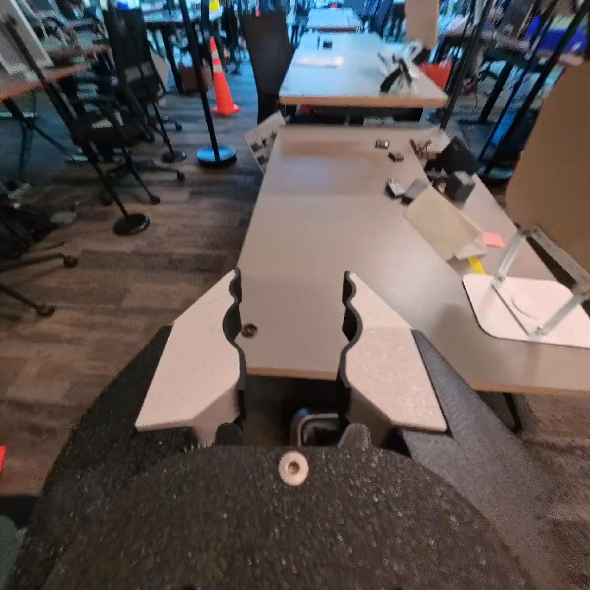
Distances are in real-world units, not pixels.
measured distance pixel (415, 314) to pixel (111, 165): 316.7 cm
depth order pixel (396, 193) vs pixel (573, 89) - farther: pixel (396, 193)
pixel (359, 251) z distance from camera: 63.8 cm
